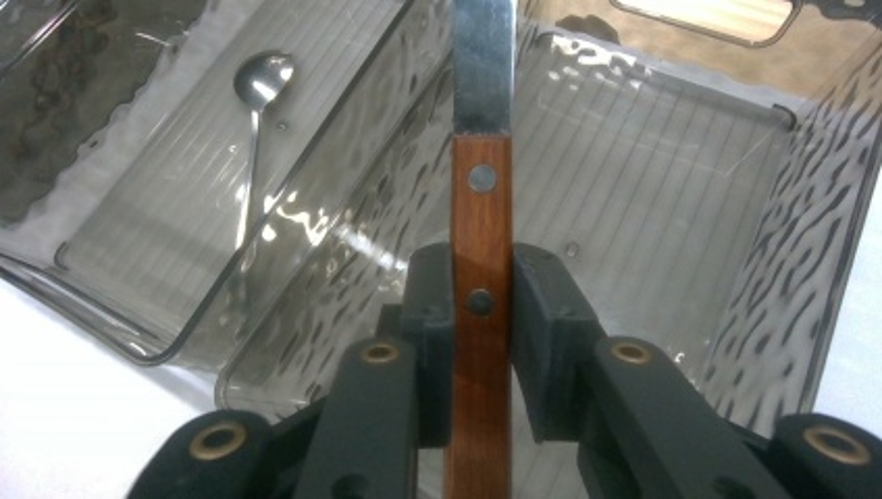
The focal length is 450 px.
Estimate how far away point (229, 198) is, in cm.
25.3
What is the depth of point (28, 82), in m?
0.232
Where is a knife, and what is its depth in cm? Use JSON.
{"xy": [481, 223], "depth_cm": 8.2}
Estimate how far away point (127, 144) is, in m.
0.266
